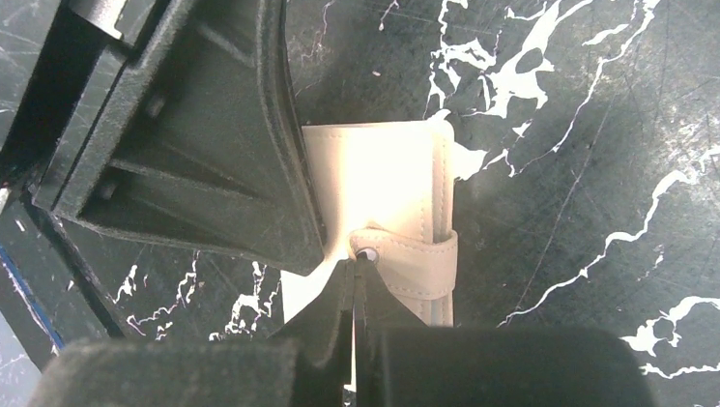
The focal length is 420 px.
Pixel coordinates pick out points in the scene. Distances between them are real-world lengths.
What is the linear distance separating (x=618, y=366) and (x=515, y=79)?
0.132 meters

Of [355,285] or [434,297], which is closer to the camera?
[355,285]

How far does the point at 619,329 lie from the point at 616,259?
0.082ft

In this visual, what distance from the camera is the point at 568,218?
0.145 m

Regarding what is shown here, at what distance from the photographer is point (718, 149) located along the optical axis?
123 millimetres

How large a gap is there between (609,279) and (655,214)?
26mm

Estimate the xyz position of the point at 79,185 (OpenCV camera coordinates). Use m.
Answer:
(-0.067, -0.004, 0.099)

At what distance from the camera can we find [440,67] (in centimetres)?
15.8

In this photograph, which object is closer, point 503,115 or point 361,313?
point 361,313

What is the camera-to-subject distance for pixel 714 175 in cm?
12.4

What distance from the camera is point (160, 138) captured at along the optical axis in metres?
0.112

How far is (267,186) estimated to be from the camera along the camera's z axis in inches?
4.97

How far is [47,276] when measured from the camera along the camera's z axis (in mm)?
336

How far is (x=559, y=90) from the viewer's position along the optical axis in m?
0.140

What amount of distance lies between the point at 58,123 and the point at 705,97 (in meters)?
0.173

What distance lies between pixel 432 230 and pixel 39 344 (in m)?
0.389

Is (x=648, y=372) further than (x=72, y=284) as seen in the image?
No

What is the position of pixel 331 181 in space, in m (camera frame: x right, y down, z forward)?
(-0.011, -0.008, 0.156)

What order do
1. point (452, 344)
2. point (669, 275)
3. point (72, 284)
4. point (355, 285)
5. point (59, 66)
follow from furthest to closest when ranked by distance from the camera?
point (72, 284) > point (669, 275) > point (355, 285) > point (59, 66) > point (452, 344)

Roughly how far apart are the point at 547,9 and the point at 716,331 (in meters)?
0.116

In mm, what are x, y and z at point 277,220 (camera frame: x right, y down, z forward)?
(-26, 6, 135)

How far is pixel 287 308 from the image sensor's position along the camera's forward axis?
7.30 inches

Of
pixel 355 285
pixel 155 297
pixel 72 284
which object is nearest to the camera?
pixel 355 285
